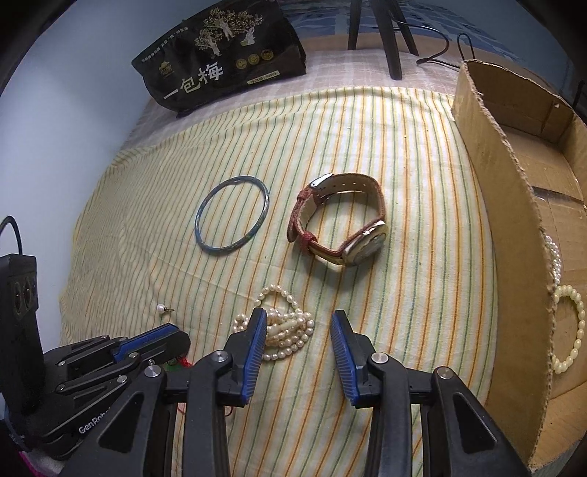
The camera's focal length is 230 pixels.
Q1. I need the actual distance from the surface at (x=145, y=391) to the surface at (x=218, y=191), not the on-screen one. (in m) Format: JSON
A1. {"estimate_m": 0.173}

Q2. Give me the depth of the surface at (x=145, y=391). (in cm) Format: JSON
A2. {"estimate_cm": 5.2}

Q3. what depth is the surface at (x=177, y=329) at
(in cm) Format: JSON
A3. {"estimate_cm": 14.8}

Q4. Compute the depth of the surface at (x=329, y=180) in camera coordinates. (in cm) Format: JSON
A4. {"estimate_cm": 13.9}

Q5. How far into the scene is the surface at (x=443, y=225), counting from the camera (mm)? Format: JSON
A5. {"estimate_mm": 121}

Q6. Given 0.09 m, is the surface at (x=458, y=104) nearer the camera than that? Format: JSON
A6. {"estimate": false}

